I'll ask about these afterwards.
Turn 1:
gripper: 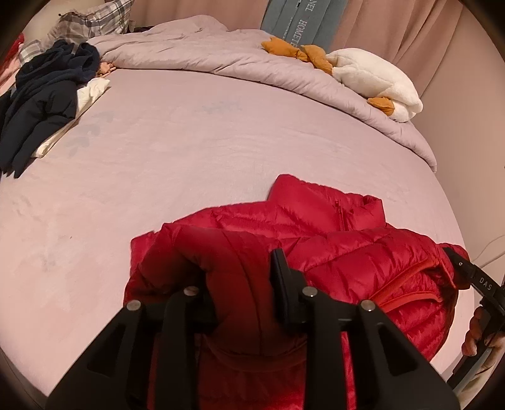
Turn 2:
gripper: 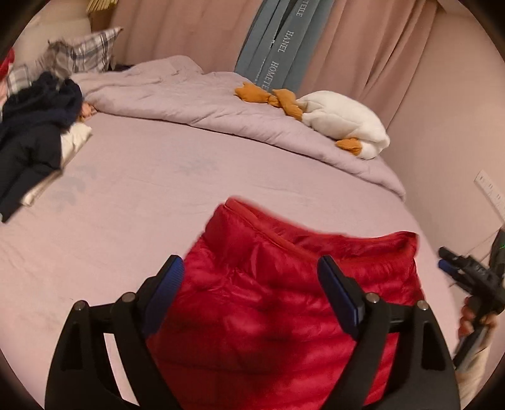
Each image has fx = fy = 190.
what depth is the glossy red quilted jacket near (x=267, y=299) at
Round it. Roughly 7 inches
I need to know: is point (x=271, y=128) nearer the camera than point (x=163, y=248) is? No
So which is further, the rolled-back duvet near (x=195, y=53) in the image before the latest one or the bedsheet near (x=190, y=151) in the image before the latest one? The rolled-back duvet
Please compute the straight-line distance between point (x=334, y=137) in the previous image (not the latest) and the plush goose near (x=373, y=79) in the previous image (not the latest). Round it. Roughly 17 inches
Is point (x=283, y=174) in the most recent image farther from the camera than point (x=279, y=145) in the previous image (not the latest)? Yes
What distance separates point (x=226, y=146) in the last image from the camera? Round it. Roughly 21 inches
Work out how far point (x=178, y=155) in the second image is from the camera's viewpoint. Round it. Roughly 17 inches
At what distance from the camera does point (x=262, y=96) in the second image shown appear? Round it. Roughly 32 inches
